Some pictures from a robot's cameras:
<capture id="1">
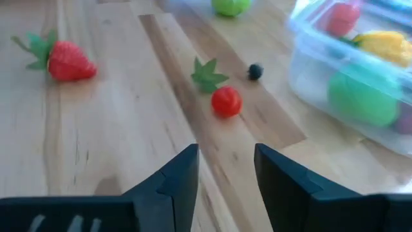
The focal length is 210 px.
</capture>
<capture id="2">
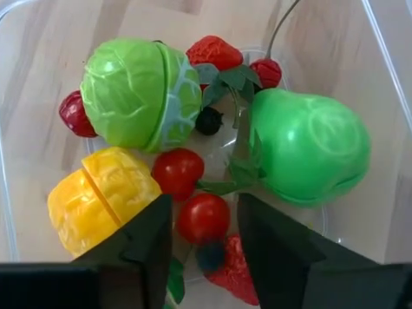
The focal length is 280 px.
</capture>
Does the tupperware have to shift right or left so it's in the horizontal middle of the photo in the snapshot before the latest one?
Left
